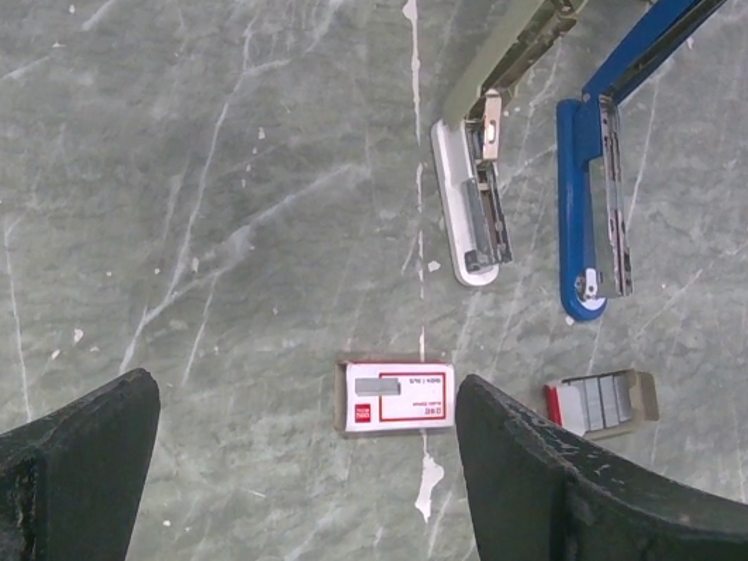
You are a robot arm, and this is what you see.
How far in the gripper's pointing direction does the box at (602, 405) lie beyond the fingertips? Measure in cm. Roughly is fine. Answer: 13 centimetres
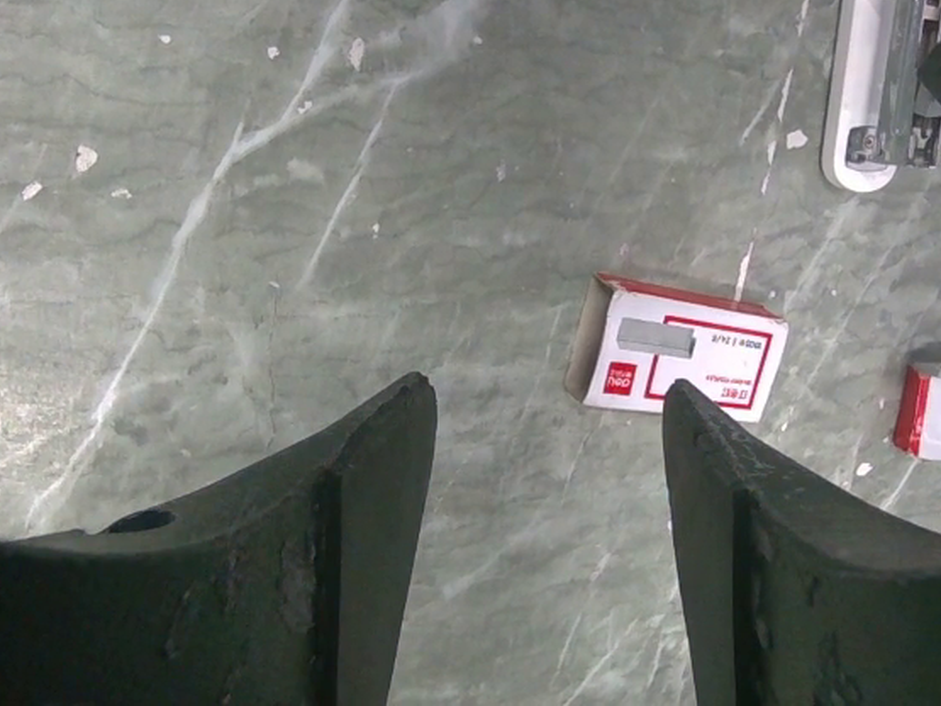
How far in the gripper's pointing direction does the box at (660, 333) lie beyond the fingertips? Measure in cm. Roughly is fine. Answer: 5 centimetres
